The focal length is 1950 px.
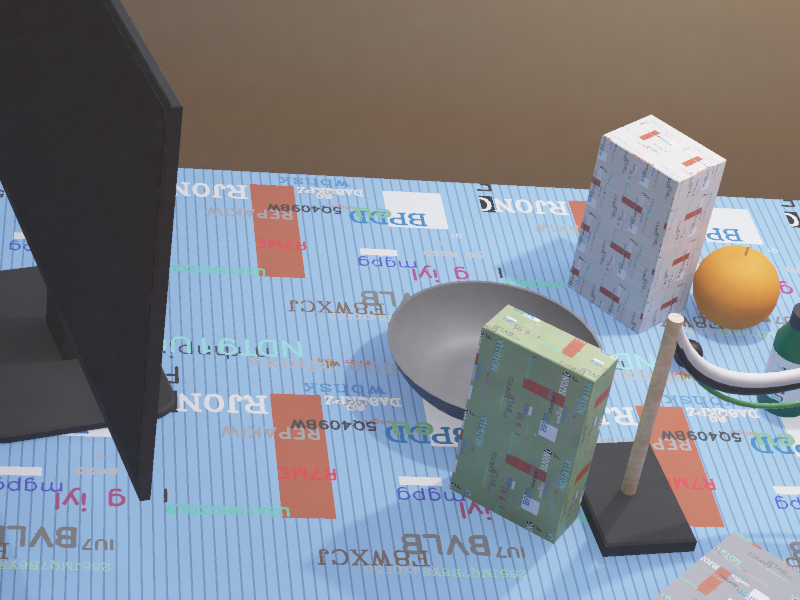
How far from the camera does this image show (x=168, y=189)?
4.140ft

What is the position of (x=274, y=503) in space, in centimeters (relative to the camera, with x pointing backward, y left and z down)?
(-154.4, 10.0, 16.1)

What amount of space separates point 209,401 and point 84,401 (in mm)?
106

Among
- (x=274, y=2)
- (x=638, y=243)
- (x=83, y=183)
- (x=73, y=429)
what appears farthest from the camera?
(x=274, y=2)

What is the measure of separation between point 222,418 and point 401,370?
154 millimetres

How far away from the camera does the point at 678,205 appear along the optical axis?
5.636 feet

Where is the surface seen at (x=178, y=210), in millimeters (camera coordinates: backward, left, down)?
(-1854, 211, -85)

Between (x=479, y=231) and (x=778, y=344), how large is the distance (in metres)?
0.34

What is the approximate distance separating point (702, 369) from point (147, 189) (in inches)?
18.90

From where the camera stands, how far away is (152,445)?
1392 mm

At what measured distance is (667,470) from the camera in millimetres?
1644

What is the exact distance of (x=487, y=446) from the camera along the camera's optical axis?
1541 mm

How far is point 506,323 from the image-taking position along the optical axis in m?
1.50

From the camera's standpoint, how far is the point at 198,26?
6.459 ft

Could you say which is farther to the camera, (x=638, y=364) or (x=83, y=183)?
(x=638, y=364)

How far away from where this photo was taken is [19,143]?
5.361 feet

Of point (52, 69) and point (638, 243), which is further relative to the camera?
point (638, 243)

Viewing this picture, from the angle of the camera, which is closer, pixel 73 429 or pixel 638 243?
pixel 73 429

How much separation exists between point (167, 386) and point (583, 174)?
676 millimetres

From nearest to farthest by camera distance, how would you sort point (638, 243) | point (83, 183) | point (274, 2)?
point (83, 183) → point (638, 243) → point (274, 2)

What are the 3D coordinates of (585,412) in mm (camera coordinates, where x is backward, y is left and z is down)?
(-1470, -140, 85)

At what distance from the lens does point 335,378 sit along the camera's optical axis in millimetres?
1682

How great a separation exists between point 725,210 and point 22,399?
0.78 m
